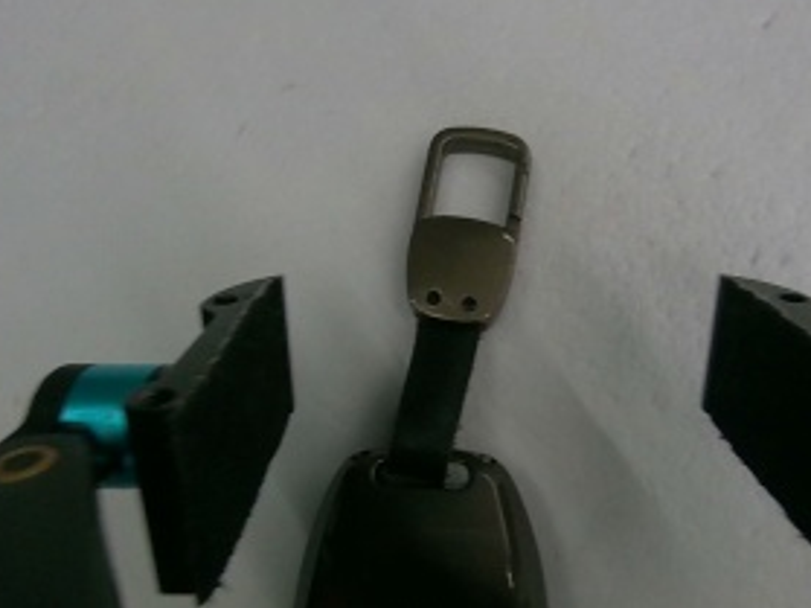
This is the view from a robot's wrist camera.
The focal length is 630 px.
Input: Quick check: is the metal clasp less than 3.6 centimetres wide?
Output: Yes.
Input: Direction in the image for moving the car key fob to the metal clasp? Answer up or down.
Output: Up.
